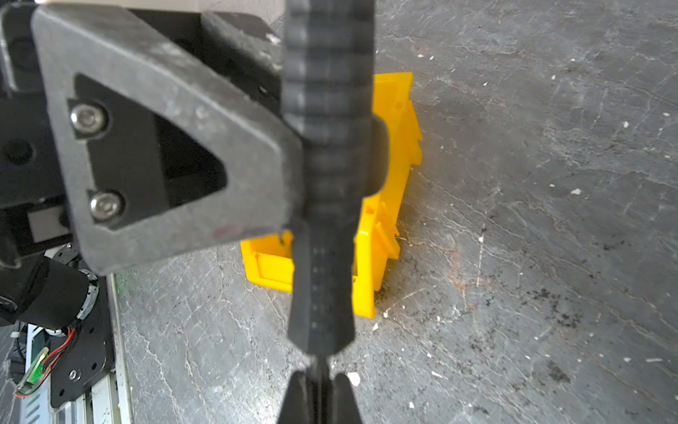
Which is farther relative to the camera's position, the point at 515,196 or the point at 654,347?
the point at 515,196

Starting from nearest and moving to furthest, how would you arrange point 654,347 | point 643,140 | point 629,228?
point 654,347 < point 629,228 < point 643,140

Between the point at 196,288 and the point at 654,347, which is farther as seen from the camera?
the point at 196,288

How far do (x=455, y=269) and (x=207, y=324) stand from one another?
0.772 feet

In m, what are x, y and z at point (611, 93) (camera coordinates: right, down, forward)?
(0.231, -0.095, 0.318)

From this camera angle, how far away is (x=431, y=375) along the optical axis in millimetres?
277

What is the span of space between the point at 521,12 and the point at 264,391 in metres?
0.433

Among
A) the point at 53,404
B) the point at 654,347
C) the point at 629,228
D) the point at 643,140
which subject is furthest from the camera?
the point at 53,404

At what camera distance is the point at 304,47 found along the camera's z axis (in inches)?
2.45

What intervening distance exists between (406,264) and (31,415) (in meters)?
0.413

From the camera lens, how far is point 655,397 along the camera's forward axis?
0.231m

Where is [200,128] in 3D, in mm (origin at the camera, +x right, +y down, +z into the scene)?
(-27, -15, 69)

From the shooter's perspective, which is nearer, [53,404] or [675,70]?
[675,70]

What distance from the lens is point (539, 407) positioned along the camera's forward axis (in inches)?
9.76

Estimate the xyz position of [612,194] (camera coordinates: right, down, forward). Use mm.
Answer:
(202, -13, 284)

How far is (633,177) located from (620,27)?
15.5 centimetres

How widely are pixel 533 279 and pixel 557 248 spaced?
0.029m

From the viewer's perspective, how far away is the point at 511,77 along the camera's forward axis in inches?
14.27

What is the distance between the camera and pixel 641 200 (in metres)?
0.276

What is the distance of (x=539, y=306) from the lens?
0.889 ft

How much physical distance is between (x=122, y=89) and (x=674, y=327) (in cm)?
31.1

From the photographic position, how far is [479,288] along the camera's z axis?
290mm

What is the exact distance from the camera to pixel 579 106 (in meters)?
0.324
